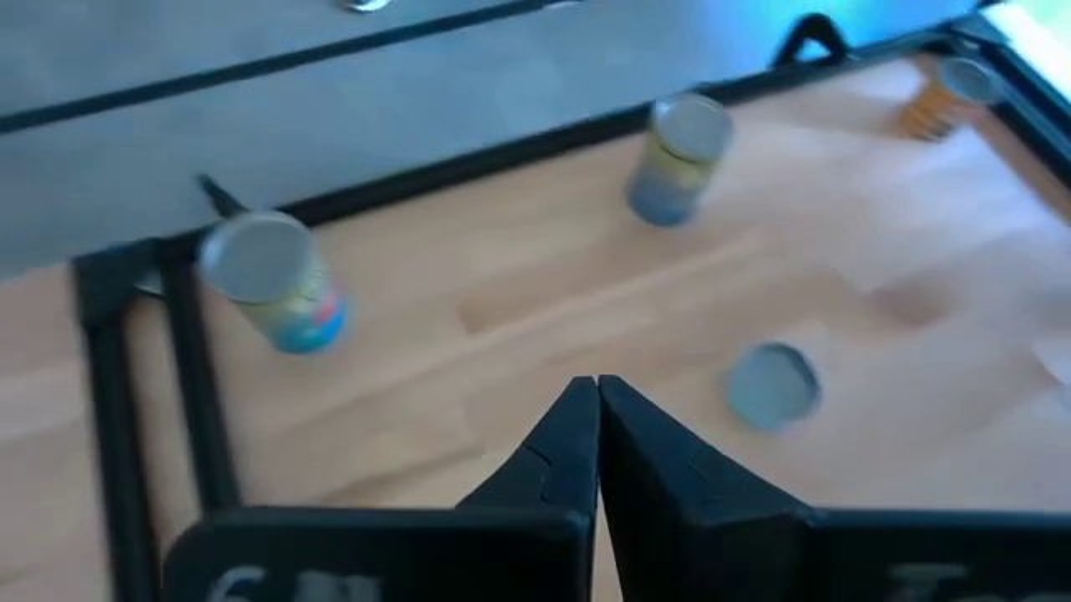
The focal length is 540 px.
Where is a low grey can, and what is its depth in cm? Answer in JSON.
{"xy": [775, 383], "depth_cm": 42.5}
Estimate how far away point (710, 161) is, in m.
0.431
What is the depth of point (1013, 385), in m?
0.472
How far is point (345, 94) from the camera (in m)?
1.658
